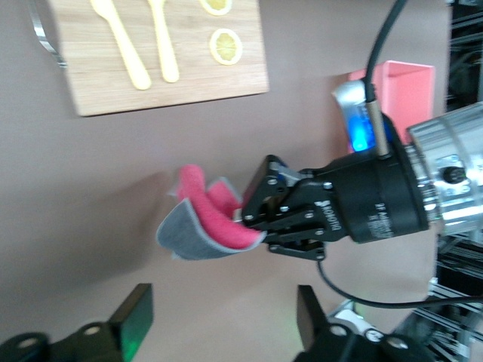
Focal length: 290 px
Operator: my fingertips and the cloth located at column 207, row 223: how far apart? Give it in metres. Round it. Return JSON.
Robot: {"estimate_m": 0.15}
